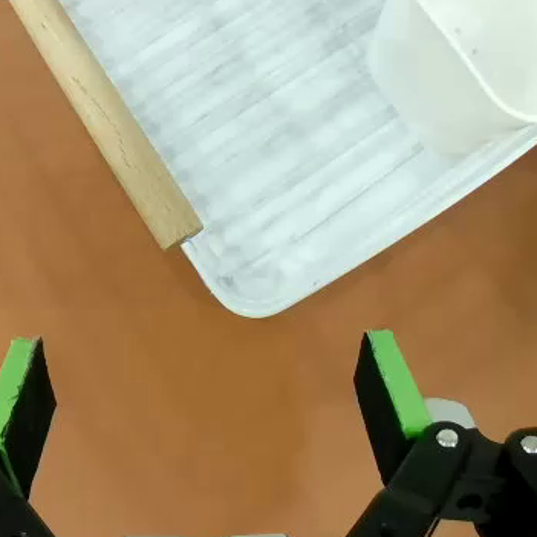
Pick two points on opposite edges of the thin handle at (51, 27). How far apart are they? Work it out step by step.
Physical span ≈ 1.4 cm
Edges: (33, 39), (68, 17)
Apparent span = √((68 − 33)² + (39 − 17)²) = 41 px
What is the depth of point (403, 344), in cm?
27.3
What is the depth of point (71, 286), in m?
0.304
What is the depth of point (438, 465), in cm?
8.4
